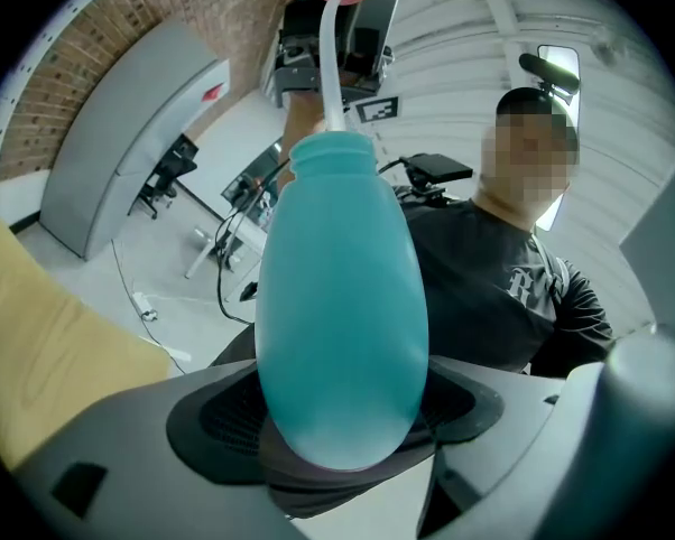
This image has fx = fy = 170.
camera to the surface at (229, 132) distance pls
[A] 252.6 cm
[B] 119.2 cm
A
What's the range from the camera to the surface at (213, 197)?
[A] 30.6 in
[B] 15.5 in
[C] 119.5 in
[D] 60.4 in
C
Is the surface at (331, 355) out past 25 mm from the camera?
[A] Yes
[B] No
A
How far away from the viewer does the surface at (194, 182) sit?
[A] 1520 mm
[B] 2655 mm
B
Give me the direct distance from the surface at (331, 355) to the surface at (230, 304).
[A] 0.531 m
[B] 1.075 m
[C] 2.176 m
C
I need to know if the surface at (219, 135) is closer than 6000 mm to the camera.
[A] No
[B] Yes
B
